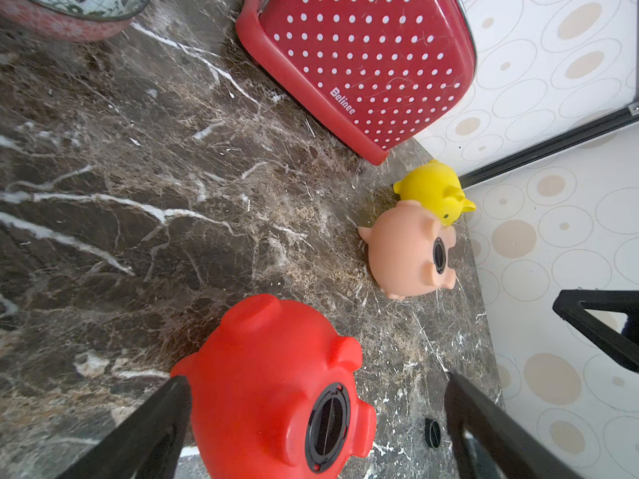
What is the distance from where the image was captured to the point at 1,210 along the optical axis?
14.9cm

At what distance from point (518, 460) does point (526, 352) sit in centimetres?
82.7

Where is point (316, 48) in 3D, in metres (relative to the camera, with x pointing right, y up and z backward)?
(-0.004, 0.201, -0.301)

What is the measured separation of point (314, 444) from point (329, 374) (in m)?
0.034

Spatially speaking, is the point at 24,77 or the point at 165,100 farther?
the point at 165,100

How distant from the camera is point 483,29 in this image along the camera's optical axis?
501mm

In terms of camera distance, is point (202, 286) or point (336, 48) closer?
point (202, 286)

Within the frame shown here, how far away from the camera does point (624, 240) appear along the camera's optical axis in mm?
619

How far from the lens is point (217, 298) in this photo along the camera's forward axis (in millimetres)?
224

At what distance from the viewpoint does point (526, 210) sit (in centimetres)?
76.7

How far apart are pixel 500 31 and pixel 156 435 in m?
0.711

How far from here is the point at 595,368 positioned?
1.984 feet

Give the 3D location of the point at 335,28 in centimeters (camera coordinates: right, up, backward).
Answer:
(1.6, 20.8, -28.3)

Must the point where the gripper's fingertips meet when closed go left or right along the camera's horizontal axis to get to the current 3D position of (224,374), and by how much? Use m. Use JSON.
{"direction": "left", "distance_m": 0.049}

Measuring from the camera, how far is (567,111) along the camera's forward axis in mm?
660

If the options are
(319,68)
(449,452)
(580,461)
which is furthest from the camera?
(580,461)

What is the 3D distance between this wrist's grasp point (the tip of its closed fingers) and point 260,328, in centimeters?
6.7

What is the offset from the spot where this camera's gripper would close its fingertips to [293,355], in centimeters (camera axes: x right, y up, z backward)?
(-1.3, -1.0, -5.2)

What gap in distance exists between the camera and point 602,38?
513 millimetres

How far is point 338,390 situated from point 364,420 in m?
0.032

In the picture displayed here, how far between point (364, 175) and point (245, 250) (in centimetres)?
27.0

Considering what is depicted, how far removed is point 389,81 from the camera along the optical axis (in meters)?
0.327

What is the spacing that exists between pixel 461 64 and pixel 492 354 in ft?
2.091

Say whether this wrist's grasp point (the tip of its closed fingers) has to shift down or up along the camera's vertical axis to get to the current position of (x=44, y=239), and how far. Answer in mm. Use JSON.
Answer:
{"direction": "up", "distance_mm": 51}

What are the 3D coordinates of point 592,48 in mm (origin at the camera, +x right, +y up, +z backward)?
(531, 349, -529)

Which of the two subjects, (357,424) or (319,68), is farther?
(319,68)

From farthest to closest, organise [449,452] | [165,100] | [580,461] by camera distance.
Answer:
[580,461] → [449,452] → [165,100]
